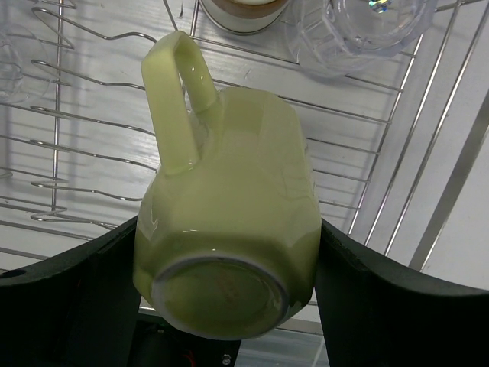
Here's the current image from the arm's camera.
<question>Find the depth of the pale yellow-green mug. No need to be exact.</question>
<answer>4 in</answer>
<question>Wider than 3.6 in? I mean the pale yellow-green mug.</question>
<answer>no</answer>
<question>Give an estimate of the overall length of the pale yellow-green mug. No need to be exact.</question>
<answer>5 in</answer>
